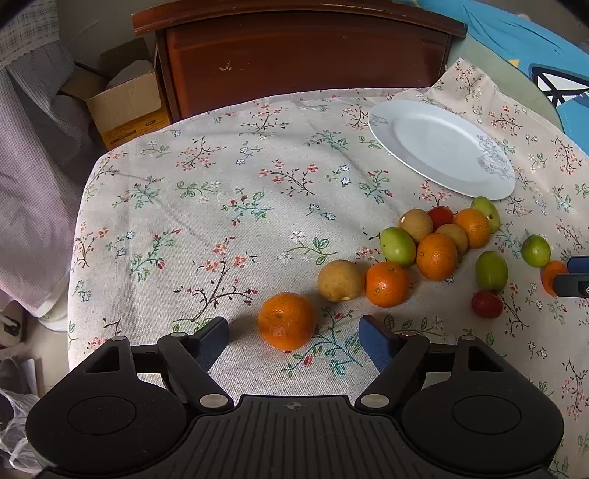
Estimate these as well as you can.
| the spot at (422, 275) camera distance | 18.4 cm. |
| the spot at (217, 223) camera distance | 21.2 cm. |
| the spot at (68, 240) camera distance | 35.7 cm. |
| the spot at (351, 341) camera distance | 15.7 cm. |
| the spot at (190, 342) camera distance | 10.4 cm. |
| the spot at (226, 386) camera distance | 14.0 cm. |
